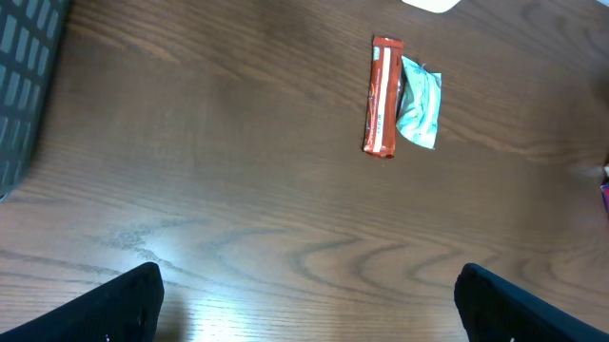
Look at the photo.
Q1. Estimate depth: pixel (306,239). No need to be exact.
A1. around 43 cm

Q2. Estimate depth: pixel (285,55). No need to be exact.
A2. around 42 cm

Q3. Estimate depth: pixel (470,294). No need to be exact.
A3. around 9 cm

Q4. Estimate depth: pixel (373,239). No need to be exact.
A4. around 46 cm

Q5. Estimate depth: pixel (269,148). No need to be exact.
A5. around 41 cm

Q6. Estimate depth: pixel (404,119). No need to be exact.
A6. around 45 cm

